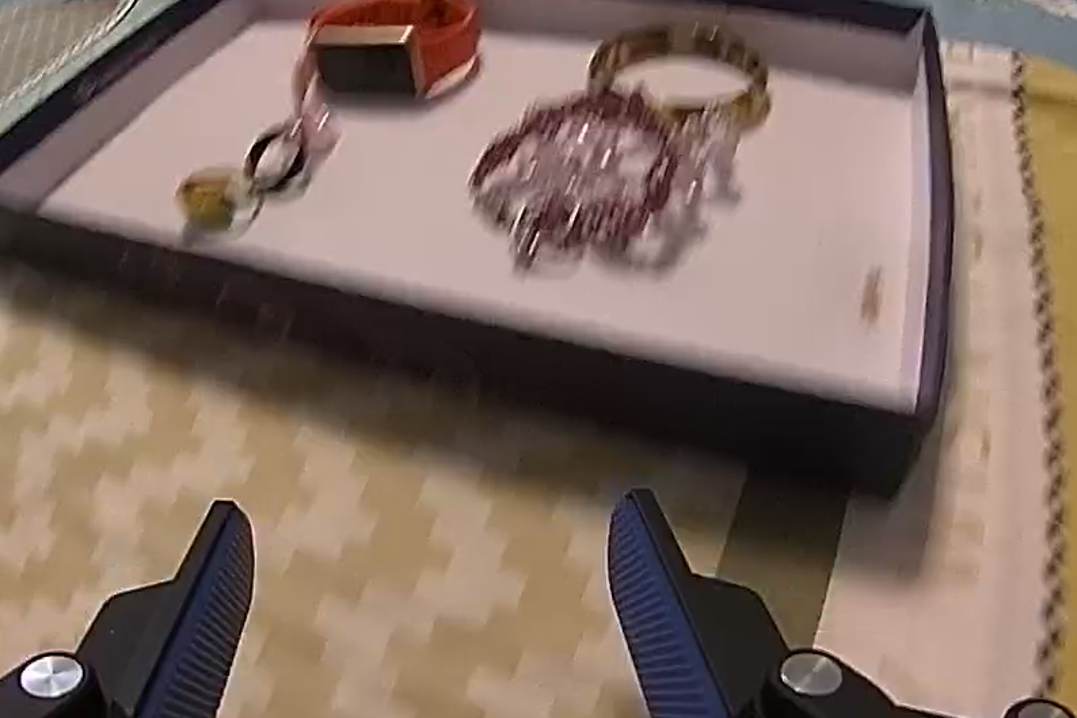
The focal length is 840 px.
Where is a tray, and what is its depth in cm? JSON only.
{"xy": [592, 344], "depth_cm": 15.5}
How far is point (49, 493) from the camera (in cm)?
18.9
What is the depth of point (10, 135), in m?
0.272
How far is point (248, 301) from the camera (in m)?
0.203
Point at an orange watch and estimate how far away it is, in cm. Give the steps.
Location: (403, 44)
Endpoints: (308, 39), (478, 46)
Size in pixels = √((478 - 308)² + (46 - 39)²) = 170 px
Real size ≈ 6.1 cm
Distance = focal length · real size / size in pixels = 840 · 6.1 / 170 = 30.1 cm
